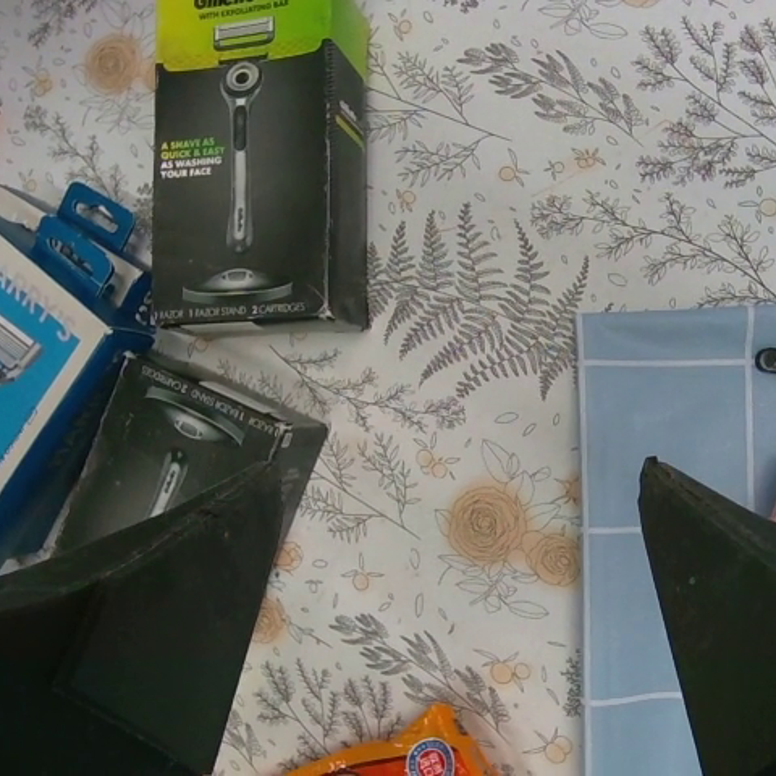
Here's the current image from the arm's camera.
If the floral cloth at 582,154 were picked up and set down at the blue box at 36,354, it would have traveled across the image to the left.
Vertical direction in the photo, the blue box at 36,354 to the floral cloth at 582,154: up.
